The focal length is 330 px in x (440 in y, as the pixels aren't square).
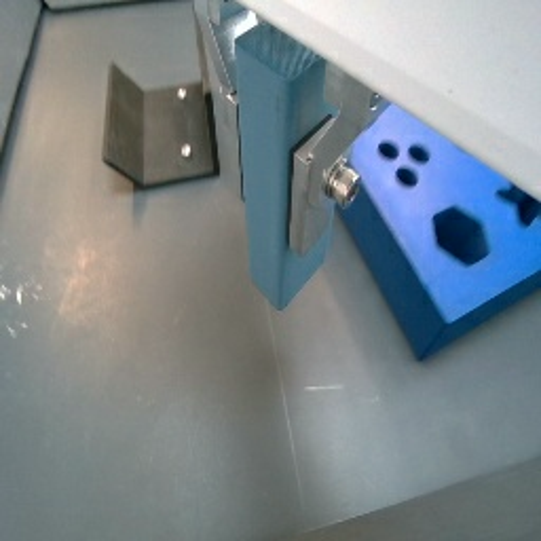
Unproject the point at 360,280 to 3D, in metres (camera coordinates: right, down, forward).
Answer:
(0.084, 0.006, 0.290)

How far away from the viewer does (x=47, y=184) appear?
33.7cm

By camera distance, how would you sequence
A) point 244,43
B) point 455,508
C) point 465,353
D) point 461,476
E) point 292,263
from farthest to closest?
point 465,353 → point 461,476 → point 455,508 → point 292,263 → point 244,43

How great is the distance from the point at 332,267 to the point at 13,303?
0.277 meters

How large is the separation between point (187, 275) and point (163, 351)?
0.181ft

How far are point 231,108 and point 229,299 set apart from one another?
6.51 inches

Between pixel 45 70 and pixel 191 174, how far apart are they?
25.6 cm

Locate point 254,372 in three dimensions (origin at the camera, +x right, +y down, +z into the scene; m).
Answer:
(-0.008, 0.059, 0.254)

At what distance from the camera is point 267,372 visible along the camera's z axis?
25.5 cm

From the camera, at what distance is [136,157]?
13.17 inches

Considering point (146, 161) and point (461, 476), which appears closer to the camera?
point (461, 476)

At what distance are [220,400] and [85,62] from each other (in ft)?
1.281

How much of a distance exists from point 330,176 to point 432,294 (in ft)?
0.485

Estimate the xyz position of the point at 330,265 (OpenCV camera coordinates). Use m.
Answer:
(0.060, -0.004, 0.297)

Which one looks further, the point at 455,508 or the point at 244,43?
the point at 455,508

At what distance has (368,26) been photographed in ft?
0.219

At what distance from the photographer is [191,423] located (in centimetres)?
23.8

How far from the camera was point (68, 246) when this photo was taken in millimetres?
304

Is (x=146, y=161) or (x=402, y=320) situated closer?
(x=402, y=320)

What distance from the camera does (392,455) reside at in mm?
230

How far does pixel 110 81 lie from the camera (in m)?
0.351

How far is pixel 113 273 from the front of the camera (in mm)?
292

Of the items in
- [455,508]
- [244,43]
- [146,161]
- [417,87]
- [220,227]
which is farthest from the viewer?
[146,161]
